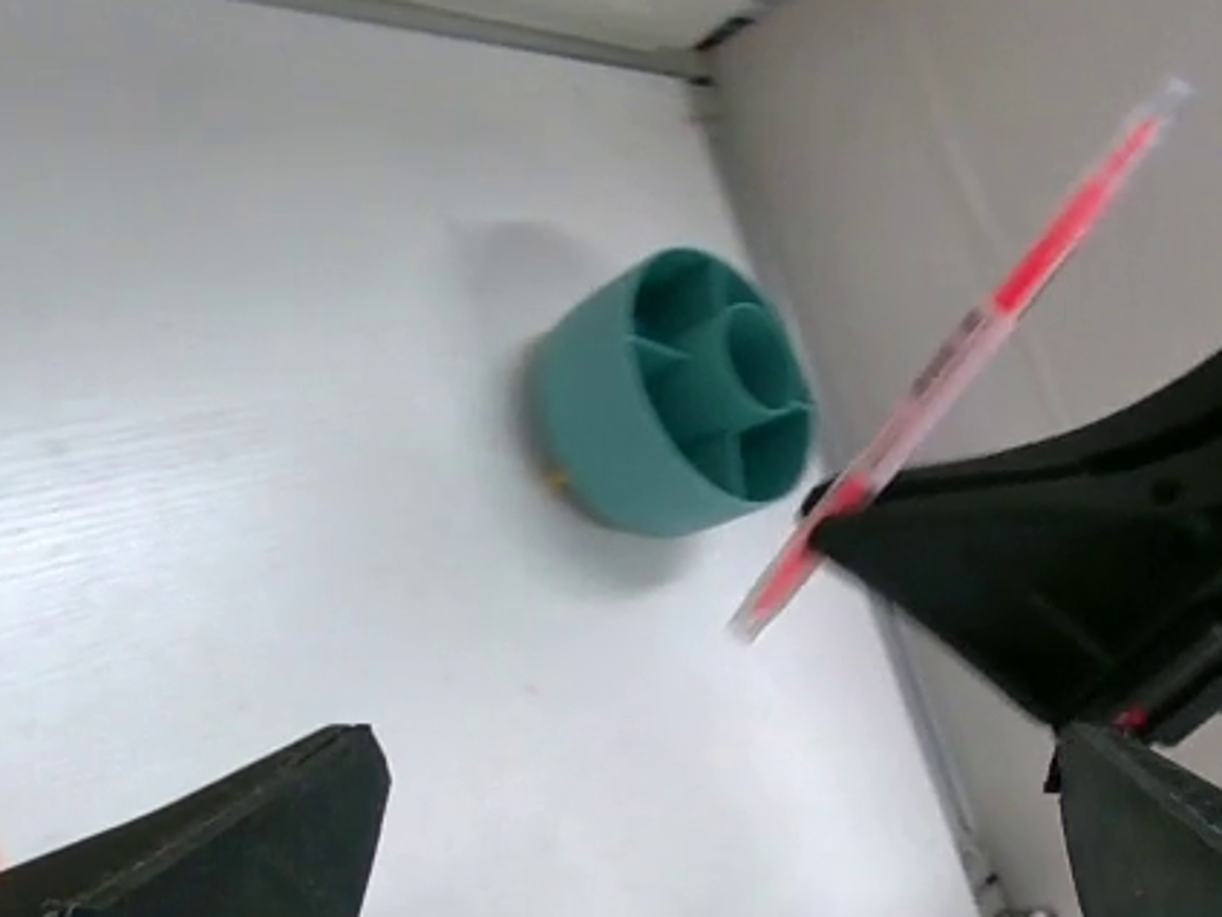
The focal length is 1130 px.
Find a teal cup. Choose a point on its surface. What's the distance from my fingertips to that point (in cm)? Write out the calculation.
Where the fingertips would meet: at (718, 748), depth ≈ 14.9 cm
Teal cup: at (670, 384), depth ≈ 60.1 cm
Forward = object depth - fingertip depth = 60.1 - 14.9 = 45.2 cm
Right of the fingertips ≈ -4.4 cm
Down from the fingertips ≈ -14.4 cm
Straight-line distance = sqrt(forward^2 + right^2 + down^2) = sqrt(45.2^2 + (-4.4)^2 + (-14.4)^2) = 47.6 cm
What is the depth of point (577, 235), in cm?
69.4
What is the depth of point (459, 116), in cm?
64.1
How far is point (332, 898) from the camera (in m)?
0.13
